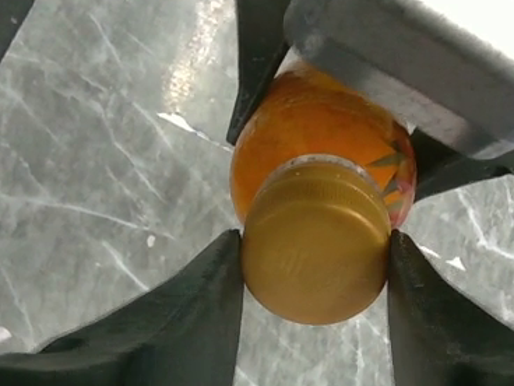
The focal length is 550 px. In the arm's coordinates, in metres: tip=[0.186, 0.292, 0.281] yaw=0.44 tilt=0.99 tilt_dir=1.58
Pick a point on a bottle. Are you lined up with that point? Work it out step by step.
Bottle: at (321, 165)
Spot straight below the gripper: (314, 245)
Offset right in the picture ≈ 0.001 m
Offset up in the picture ≈ 0.022 m
Picture right, in the arm's axes = (cos(yaw), sin(yaw)) = (cos(0.44), sin(0.44)) = (0.905, 0.426)
Picture up, in the arm's axes = (-sin(yaw), cos(yaw)) = (-0.426, 0.905)
Move = offset right × picture right + offset up × picture up = 0.001 × (0.905, 0.426) + 0.022 × (-0.426, 0.905) = (-0.008, 0.020) m
Goal = tip + move = (0.186, 0.292) + (-0.008, 0.020) = (0.178, 0.312) m
Distance to move = √((-0.008)² + 0.020²) = 0.022 m
Lined up (within 0.02 m)? 0.022 ≥ 0.02, so no
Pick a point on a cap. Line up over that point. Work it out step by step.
Cap: at (316, 228)
Spot straight below the gripper: (314, 245)
Offset right in the picture ≈ -0.007 m
Offset up in the picture ≈ 0.007 m
Picture right, in the arm's axes = (cos(yaw), sin(yaw)) = (cos(0.44), sin(0.44)) = (0.905, 0.426)
Picture up, in the arm's axes = (-sin(yaw), cos(yaw)) = (-0.426, 0.905)
Move = offset right × picture right + offset up × picture up = -0.007 × (0.905, 0.426) + 0.007 × (-0.426, 0.905) = (-0.009, 0.003) m
Goal = tip + move = (0.186, 0.292) + (-0.009, 0.003) = (0.177, 0.295) m
Distance to move = √((-0.009)² + 0.003²) = 0.009 m
Lined up before moving (within 0.02 m)? 0.009 < 0.02, so yes
